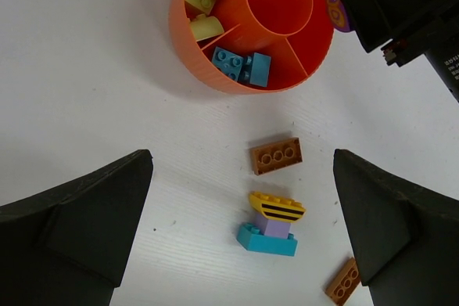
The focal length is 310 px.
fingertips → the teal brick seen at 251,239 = 21.5 centimetres
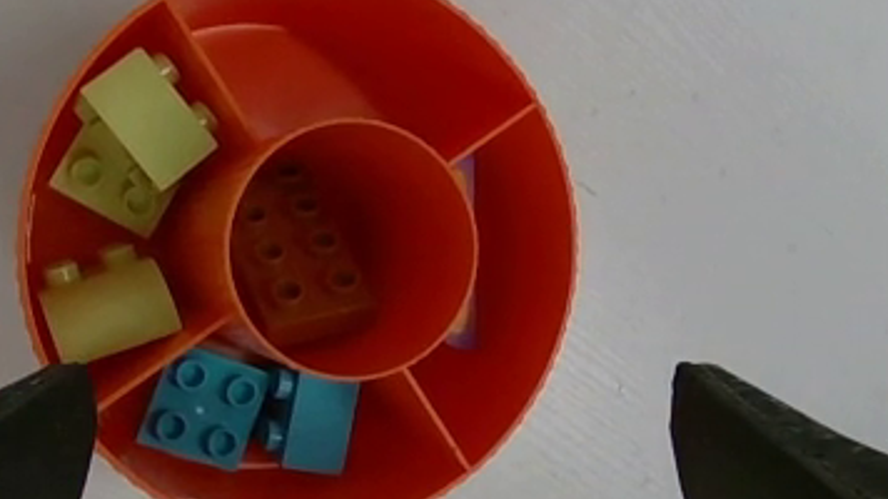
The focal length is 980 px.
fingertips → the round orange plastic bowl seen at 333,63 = 18.7 centimetres
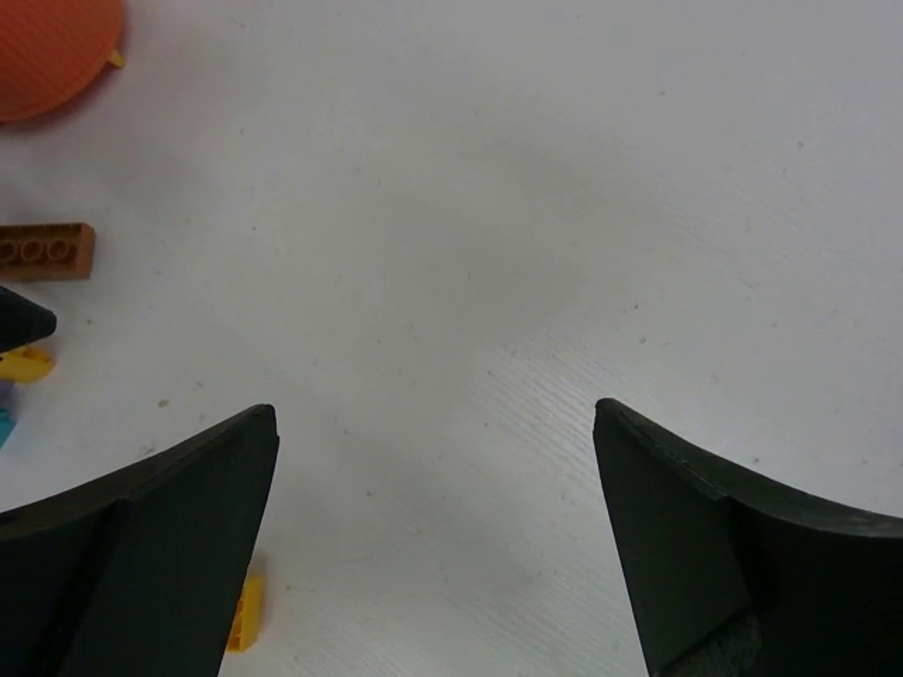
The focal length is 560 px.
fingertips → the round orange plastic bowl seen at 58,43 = 33.2 centimetres
